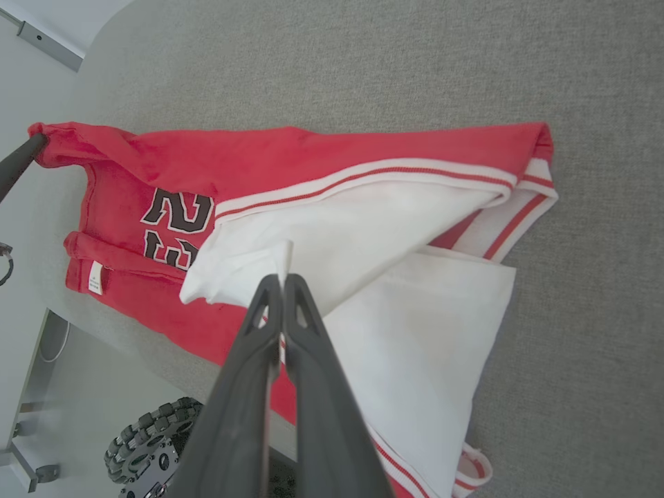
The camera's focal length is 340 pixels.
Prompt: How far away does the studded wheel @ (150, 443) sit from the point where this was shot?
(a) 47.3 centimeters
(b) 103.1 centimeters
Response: (a)

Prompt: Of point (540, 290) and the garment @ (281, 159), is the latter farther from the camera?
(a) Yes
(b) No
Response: (a)

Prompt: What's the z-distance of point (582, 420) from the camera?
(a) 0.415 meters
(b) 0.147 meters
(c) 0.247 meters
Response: (b)

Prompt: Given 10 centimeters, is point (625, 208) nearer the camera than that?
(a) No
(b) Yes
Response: (a)

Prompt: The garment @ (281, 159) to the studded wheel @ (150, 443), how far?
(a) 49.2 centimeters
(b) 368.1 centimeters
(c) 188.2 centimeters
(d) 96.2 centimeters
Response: (a)

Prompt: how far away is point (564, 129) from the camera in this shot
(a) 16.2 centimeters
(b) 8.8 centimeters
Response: (a)

